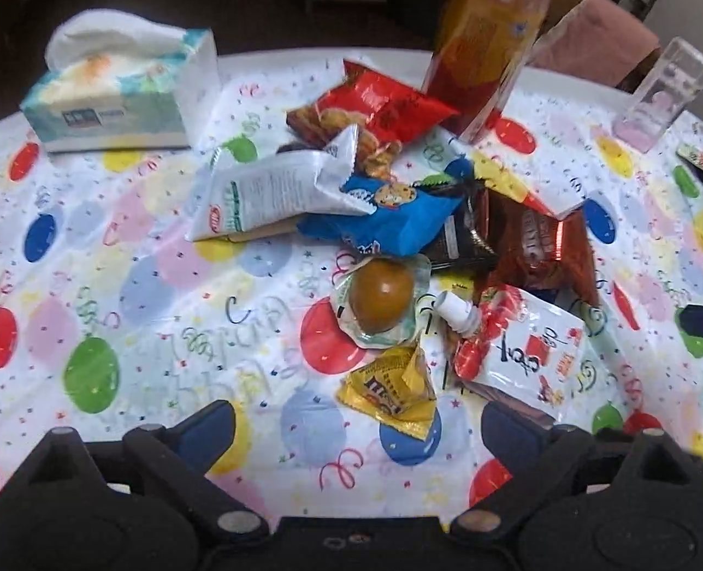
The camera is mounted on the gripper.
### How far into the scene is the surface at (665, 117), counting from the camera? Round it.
roughly 0.31 m

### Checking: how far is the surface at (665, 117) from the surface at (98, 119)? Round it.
roughly 0.54 m

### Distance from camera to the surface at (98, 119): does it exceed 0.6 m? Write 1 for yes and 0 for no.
0

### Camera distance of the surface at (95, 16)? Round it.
roughly 0.22 m

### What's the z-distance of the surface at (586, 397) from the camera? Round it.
roughly 0.25 m

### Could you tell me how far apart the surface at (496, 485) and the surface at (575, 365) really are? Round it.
roughly 0.09 m

